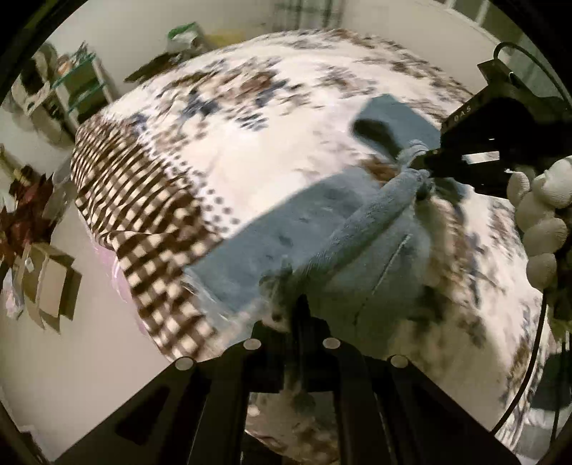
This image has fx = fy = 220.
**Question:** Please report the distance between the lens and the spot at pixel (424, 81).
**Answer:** 691 millimetres

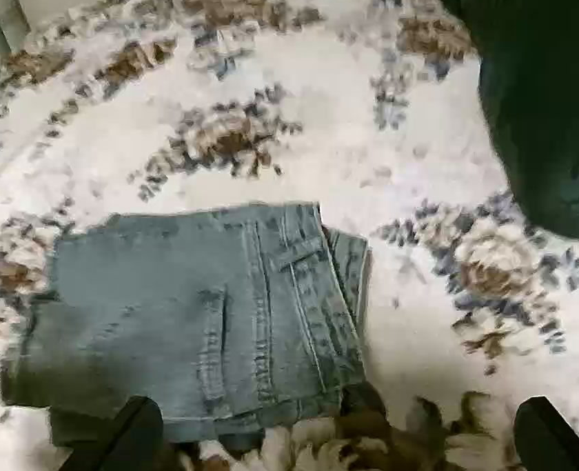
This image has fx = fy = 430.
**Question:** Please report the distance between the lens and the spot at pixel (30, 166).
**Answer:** 645 millimetres

